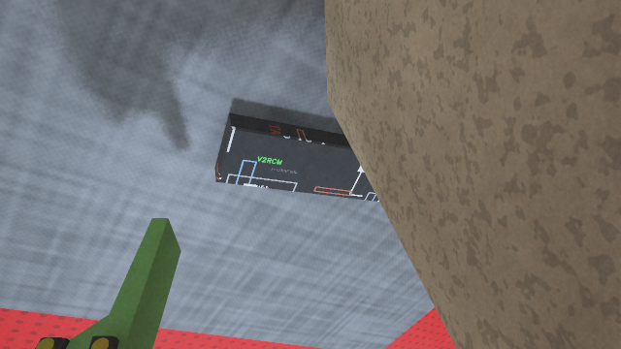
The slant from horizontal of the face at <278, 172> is 0 degrees.
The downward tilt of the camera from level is 48 degrees.
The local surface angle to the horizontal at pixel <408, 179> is 90 degrees.
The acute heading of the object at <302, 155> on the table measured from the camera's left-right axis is 20 degrees.
